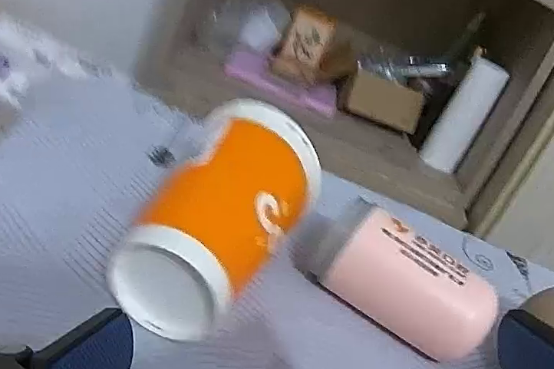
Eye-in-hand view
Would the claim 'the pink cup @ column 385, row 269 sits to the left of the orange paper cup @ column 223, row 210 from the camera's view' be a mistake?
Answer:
yes
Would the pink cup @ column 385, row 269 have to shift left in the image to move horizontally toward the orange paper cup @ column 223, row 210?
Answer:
yes
